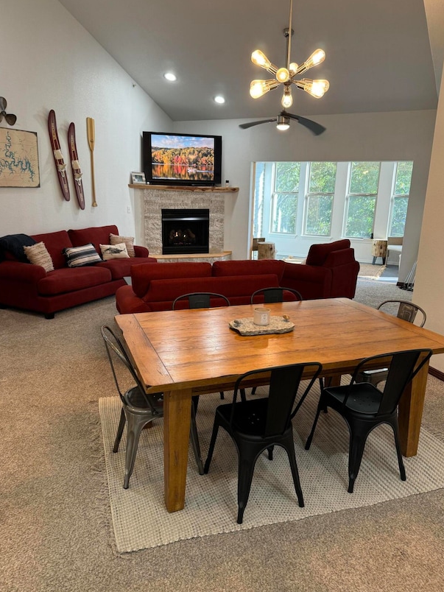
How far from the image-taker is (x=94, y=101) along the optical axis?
6.56 meters

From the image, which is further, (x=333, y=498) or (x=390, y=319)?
(x=390, y=319)

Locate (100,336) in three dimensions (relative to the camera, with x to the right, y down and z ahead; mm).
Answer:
(-1283, 431, 4336)

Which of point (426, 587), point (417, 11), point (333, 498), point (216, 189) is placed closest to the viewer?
point (426, 587)

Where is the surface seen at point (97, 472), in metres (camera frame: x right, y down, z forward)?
(-0.70, 0.99, 2.31)

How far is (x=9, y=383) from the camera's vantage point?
331 cm

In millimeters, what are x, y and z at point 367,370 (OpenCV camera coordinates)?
(801, 409, 2278)

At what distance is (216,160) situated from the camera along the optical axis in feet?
27.4

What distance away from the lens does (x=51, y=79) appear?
570 cm

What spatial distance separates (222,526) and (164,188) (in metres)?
7.04

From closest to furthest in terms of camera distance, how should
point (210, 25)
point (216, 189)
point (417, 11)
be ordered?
point (417, 11), point (210, 25), point (216, 189)

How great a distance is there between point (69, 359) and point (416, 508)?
297 centimetres

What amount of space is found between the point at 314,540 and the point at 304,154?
7.23 m

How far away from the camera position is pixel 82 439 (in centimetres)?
262

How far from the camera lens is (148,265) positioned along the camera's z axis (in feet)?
12.1

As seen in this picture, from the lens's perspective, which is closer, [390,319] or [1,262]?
[390,319]

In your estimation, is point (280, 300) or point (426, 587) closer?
point (426, 587)

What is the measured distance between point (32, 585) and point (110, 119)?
6.85 metres

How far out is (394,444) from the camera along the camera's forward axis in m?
2.67

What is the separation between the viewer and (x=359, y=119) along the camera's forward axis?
7.30m

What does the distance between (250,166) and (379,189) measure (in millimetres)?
3273

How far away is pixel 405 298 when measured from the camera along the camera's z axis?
6524 millimetres

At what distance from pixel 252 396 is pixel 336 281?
8.92 feet
